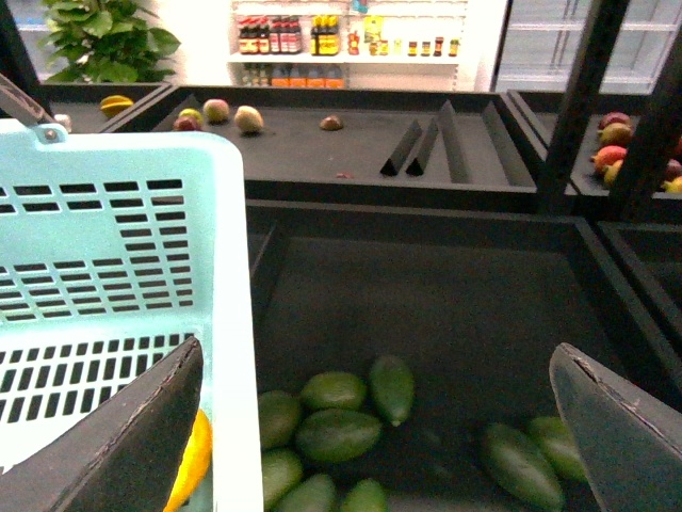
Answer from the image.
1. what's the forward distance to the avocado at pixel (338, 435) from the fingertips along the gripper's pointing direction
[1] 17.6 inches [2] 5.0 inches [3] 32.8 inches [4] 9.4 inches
4
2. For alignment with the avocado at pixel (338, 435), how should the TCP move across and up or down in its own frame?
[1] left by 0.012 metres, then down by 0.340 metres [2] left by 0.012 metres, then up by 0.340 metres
1
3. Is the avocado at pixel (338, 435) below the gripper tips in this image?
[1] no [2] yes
2
